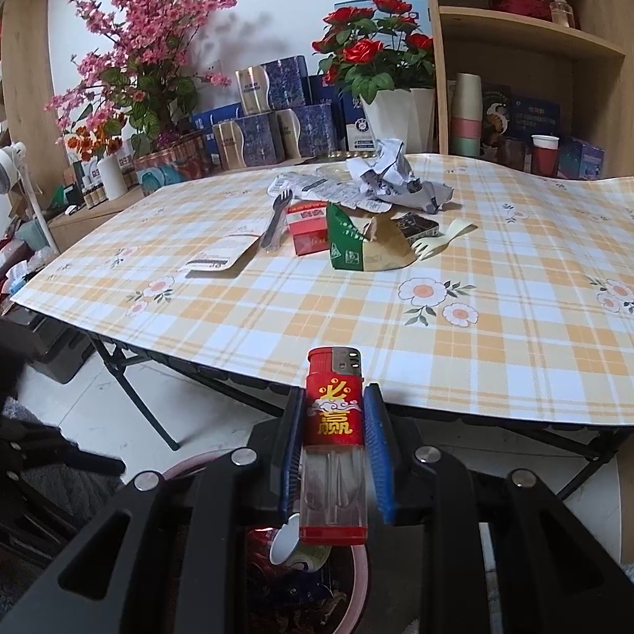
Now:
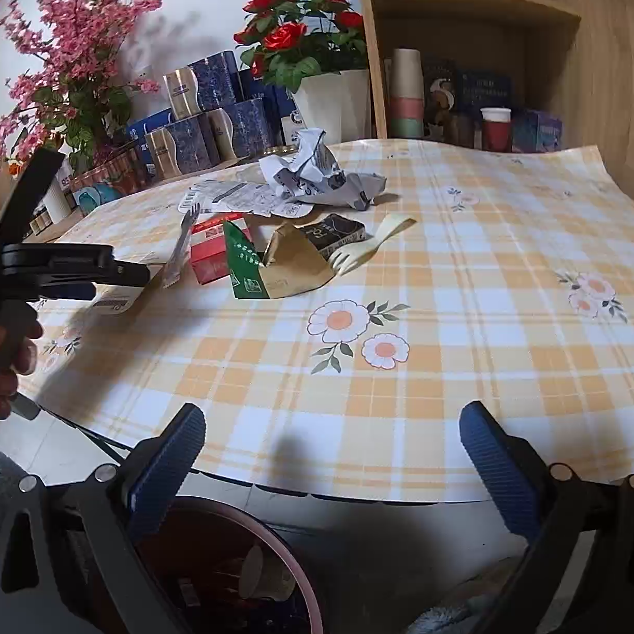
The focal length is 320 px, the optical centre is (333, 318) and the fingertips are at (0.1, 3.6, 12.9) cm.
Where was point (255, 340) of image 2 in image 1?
[354, 299]
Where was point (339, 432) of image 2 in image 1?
[429, 365]
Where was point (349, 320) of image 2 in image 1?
[431, 292]
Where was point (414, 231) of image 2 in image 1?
[476, 234]
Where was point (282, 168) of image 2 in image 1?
[368, 169]
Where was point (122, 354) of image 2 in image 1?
[223, 303]
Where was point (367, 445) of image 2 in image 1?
[451, 375]
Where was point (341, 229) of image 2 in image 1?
[420, 224]
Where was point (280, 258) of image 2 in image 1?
[379, 238]
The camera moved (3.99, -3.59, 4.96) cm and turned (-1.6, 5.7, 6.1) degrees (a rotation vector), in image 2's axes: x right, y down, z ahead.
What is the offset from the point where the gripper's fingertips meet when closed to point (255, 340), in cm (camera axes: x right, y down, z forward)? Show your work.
In image 1: (354, 299)
Lens distortion: small
Without the rotation = (354, 299) rotated by (1.6, -5.7, -6.1) degrees = (320, 290)
Shift in x = 320 - 255 = 65 px
Pixels from centre = 320 - 333 = -13 px
Depth = (focal length × move right - pixels from centre × move ahead) / shift = (320 × 3.99 - (-13) × 4.96) / 65 = (1276.8 - (-64.48)) / 65 = 1341.28 / 65 = 20.6 cm
Right of the camera ≈ -5.2 cm
Down from the camera ≈ 1.4 cm
From the fingertips = (right, down, depth) - fingertips = (-5.2, 1.4, 20.6) - (0.1, 3.6, 12.9) = (-5.3, -2.2, 7.7) cm
Is that point where the fingertips would close? no
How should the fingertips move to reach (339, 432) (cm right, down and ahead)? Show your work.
In image 1: (429, 365)
Lens distortion: small
Without the rotation = (429, 365) rotated by (1.6, -5.7, -6.1) degrees = (399, 346)
Shift in y = 346 - 432 = -86 px
Pixels from centre = 346 - 318 = 28 px
Depth = (focal length × move down - pixels from centre × move ahead) / shift = (320 × (-3.59) - 28 × 4.96) / (-86) = (-1148.8 - 138.88) / (-86) = -1287.68 / (-86) = 15.0 cm
Right of the camera ≈ 0.3 cm
Down from the camera ≈ 5.6 cm
From the fingertips = (right, down, depth) - fingertips = (0.3, 5.6, 15.0) - (0.1, 3.6, 12.9) = (0.2, 2.0, 2.1) cm
Is that point where the fingertips would close? no
